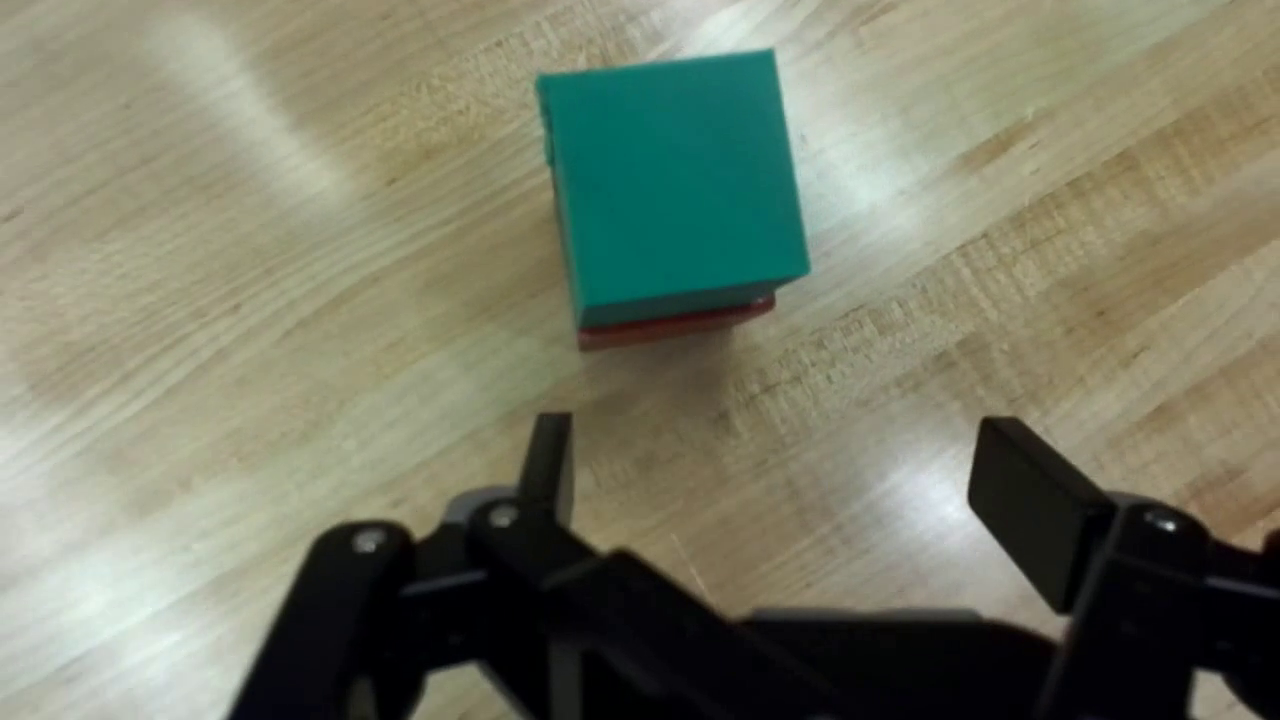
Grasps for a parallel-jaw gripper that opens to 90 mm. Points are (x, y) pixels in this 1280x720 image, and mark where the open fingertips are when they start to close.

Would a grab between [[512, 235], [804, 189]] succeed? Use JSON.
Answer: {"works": true}

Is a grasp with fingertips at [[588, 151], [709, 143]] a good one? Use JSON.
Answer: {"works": false, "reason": "too_narrow"}

